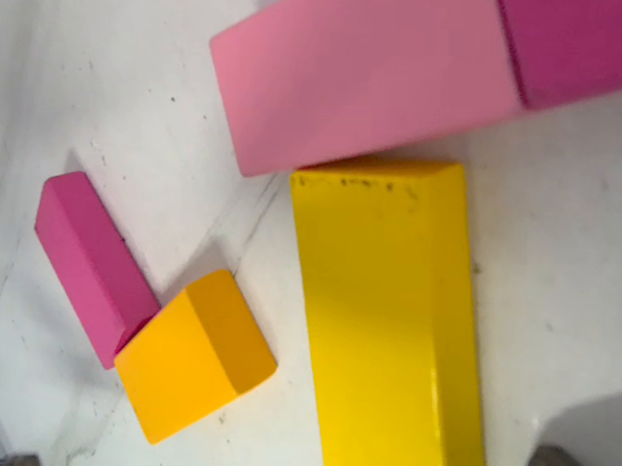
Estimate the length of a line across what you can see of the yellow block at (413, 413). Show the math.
Physical size ≈ 3.2 cm
Opposite edges: (319, 420), (481, 409)
Apparent size = sqrt((481 - 319)^2 + (420 - 409)^2) = 162 px
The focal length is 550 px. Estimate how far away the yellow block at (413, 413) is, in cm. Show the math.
Distance = focal length * physical size / apparent size = 550 * 3.2 / 162 = 10.9 cm
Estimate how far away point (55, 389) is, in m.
0.281
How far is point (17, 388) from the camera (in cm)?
33.1
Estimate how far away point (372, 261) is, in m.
0.096
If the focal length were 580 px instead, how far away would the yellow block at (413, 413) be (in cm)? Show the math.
Distance = focal length * physical size / apparent size = 580 * 3.2 / 162 = 11.5 cm
